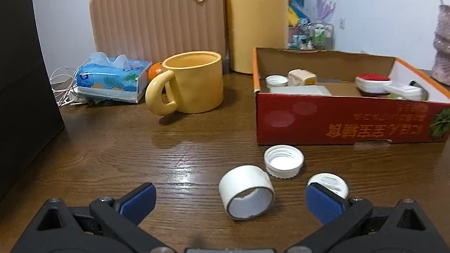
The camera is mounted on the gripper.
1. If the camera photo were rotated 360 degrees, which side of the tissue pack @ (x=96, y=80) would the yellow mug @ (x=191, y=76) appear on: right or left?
Right.
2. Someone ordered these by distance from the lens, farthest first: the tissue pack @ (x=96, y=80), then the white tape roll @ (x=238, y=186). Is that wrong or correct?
Correct.
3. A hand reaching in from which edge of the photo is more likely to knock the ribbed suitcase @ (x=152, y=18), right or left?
Left.
